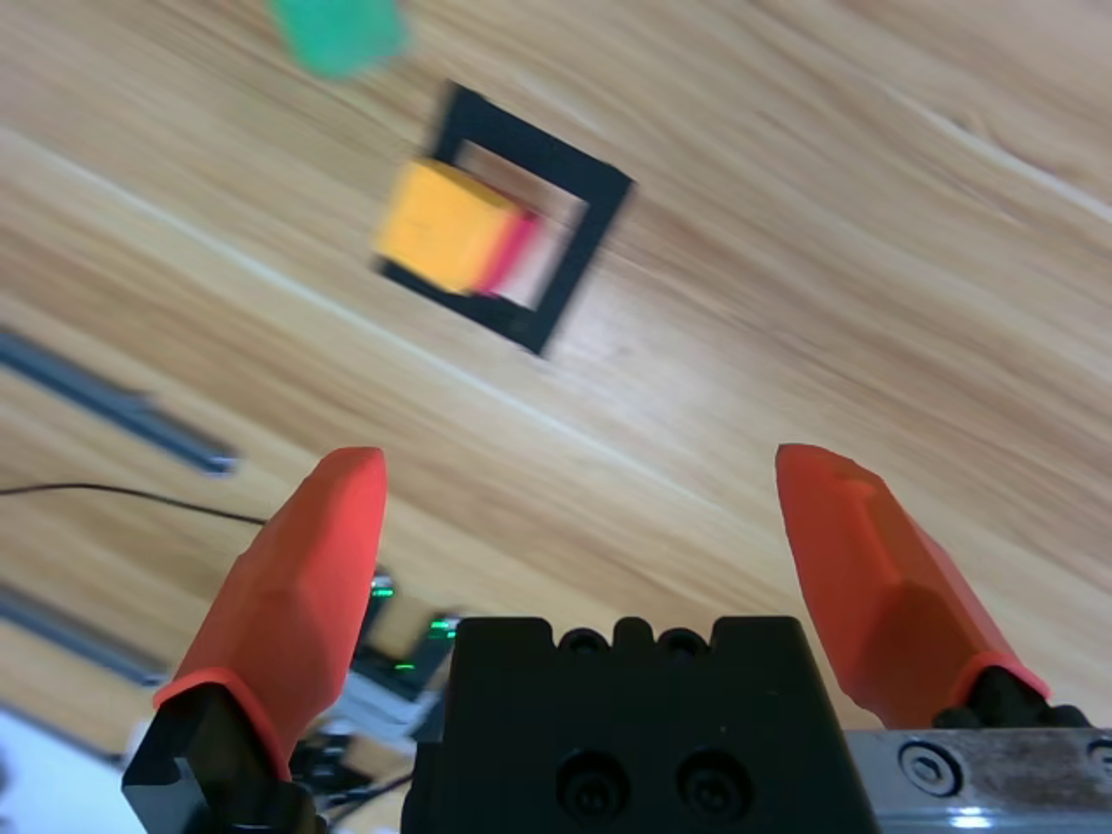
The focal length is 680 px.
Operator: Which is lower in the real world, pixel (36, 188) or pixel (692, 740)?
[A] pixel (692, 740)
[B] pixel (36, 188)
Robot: B
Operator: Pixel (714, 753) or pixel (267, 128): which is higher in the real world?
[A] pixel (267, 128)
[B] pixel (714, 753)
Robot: B
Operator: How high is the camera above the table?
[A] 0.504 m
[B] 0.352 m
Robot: B
